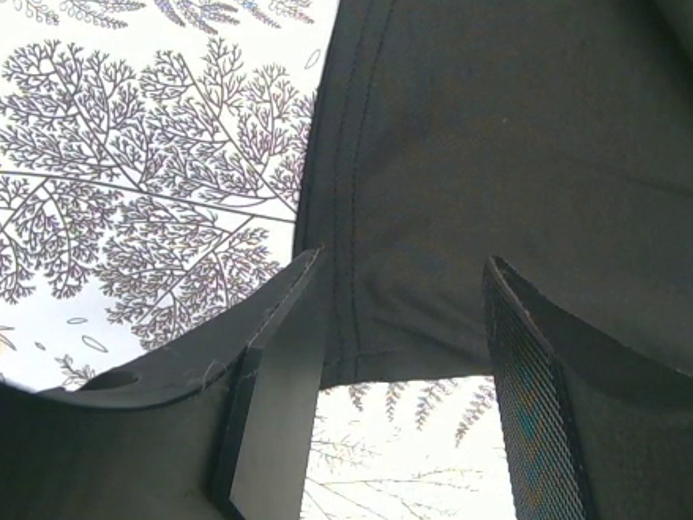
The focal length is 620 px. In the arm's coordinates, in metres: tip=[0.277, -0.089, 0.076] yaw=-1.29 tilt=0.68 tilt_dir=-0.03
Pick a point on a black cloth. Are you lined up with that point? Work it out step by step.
Black cloth: at (625, 68)
Going straight down, the gripper lands at: (361, 206)
Gap right in the picture ≈ 0.092 m
Gap up in the picture ≈ 0.044 m
Picture right, in the arm's axes = (cos(yaw), sin(yaw)) = (cos(-1.29), sin(-1.29)) = (0.277, -0.961)
Picture up, in the arm's axes = (-sin(yaw), cos(yaw)) = (0.961, 0.277)
Move = gap right × picture right + gap up × picture up = 0.092 × (0.277, -0.961) + 0.044 × (0.961, 0.277) = (0.068, -0.076) m
Goal = tip + move = (0.277, -0.089) + (0.068, -0.076) = (0.345, -0.165) m
Distance to move = √(0.068² + (-0.076)²) = 0.102 m
Lined up (within 0.02 m)? 0.102 ≥ 0.02, so no
